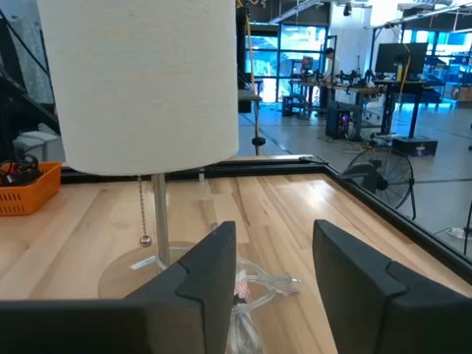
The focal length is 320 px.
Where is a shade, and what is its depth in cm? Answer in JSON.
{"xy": [142, 55], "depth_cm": 21.2}
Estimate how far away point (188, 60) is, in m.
0.224
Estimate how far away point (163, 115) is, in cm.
22.6
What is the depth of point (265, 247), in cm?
47.0
